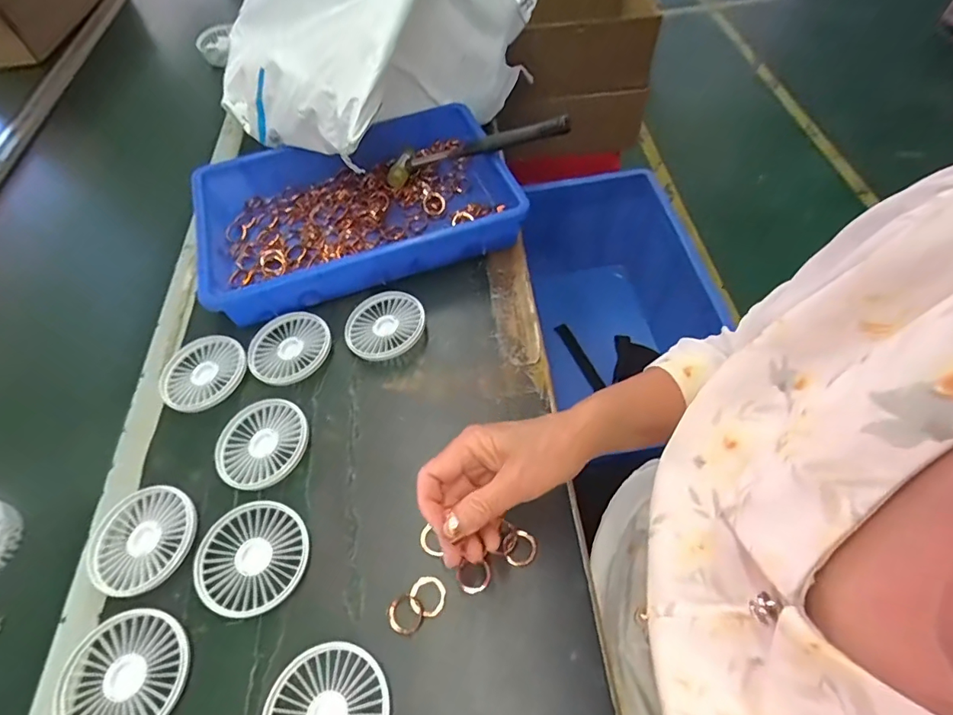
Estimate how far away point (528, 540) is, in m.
0.40
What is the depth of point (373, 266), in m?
0.58
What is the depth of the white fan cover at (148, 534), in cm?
41.8
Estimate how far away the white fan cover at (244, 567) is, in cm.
40.8
